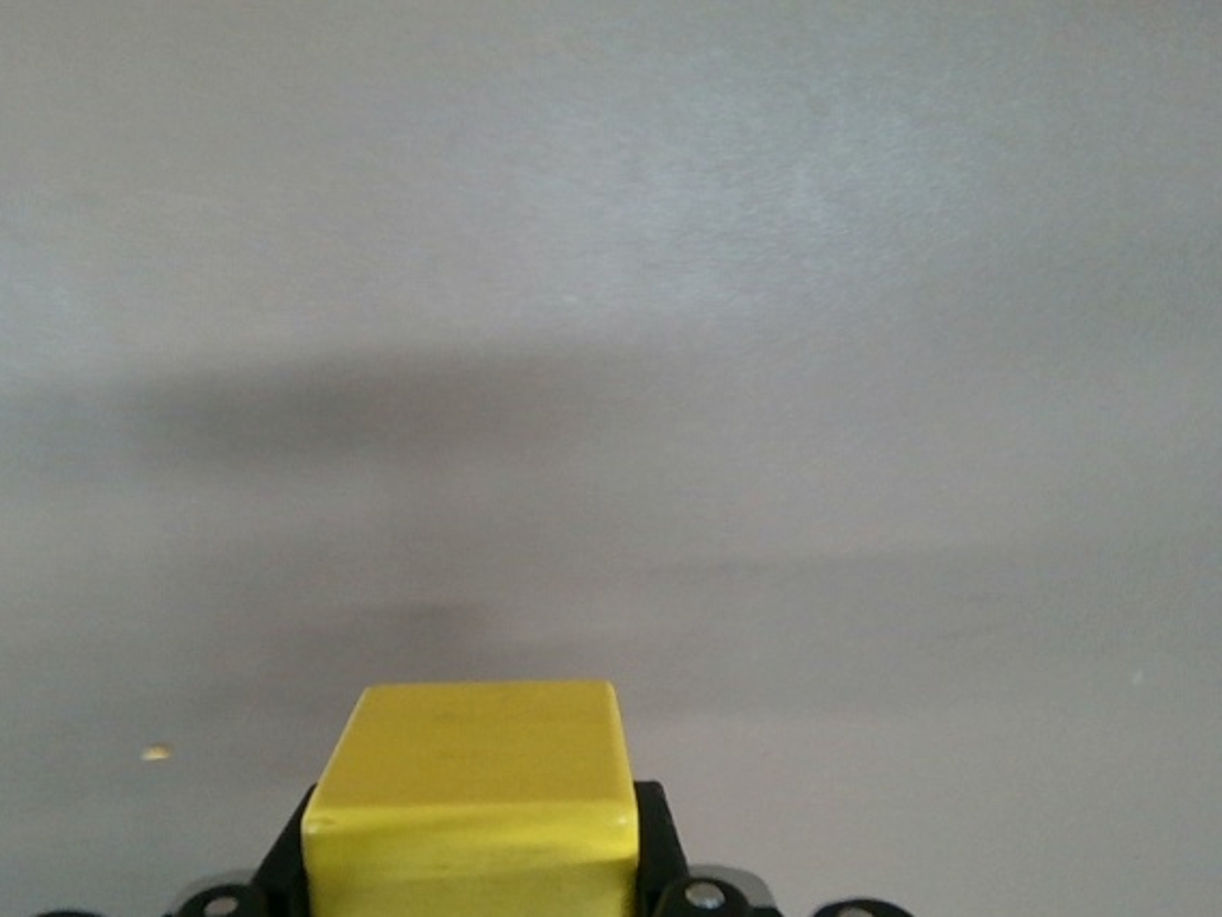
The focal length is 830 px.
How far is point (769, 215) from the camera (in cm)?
22.6
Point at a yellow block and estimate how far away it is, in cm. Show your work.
Location: (471, 832)
Endpoints: (306, 855), (636, 855)
Apparent size = 636 - 306 = 330 px
Real size ≈ 5.0 cm
Distance from the camera = focal length * real size / apparent size = 830 * 5.0 / 330 = 12.6 cm
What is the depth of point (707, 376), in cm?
23.8
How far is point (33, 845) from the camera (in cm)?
27.9
